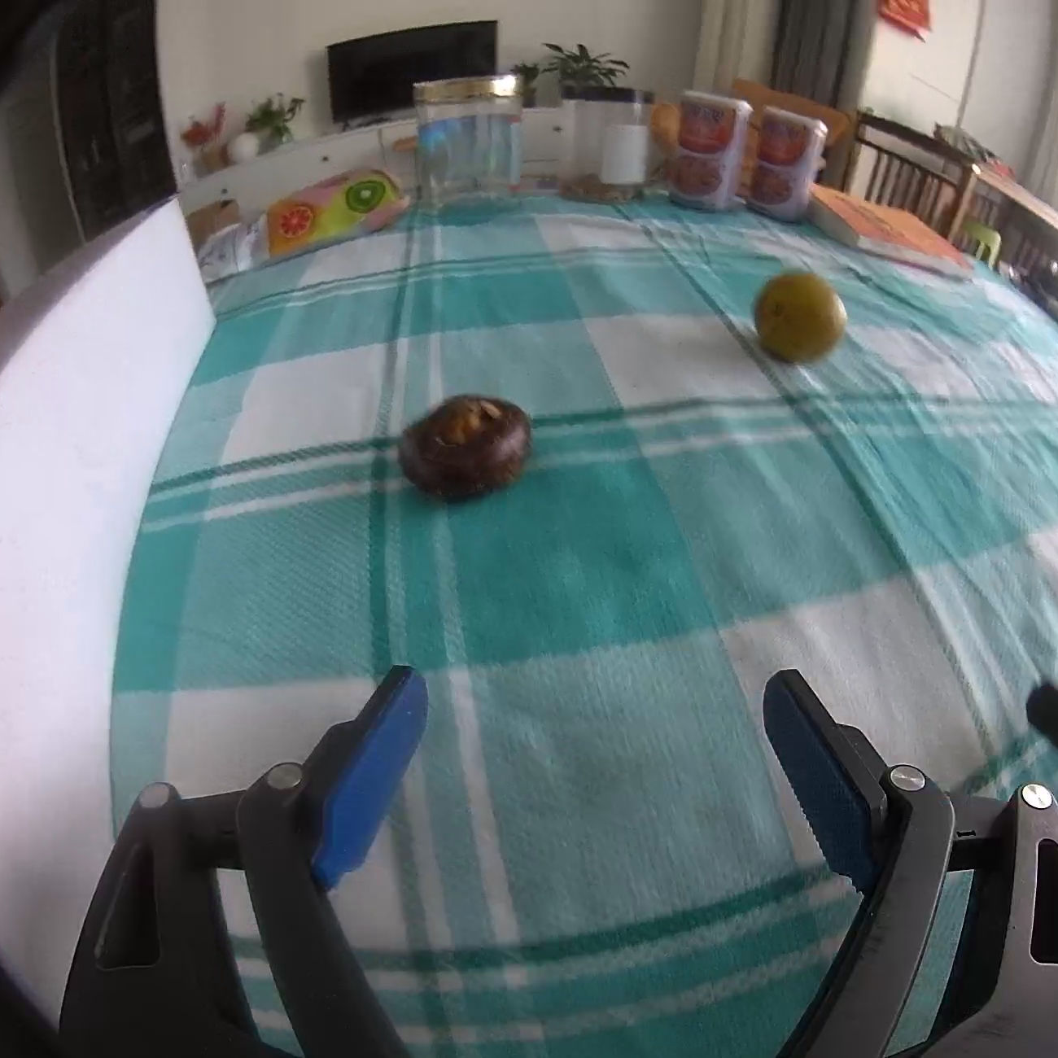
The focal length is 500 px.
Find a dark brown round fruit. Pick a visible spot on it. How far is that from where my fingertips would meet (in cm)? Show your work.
Where the fingertips would meet: at (591, 669), depth ≈ 13.1 cm
Dark brown round fruit: at (465, 446), depth ≈ 15.7 cm
Forward = object depth − fingertip depth = 15.7 − 13.1 = 2.6 cm
Right of the fingertips ≈ -4.1 cm
Down from the fingertips ≈ -6.5 cm
Straight-line distance = √(forward² + right² + down²) = √(2.6² + (-4.1)² + (-6.5)²) = 8.1 cm
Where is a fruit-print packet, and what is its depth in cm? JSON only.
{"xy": [334, 203], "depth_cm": 29.7}
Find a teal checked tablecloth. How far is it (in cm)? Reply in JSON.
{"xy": [598, 570], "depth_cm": 15.5}
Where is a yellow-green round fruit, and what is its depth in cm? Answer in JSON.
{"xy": [798, 316], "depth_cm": 21.1}
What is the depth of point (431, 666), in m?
0.13
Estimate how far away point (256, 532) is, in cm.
15.3
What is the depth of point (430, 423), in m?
0.16
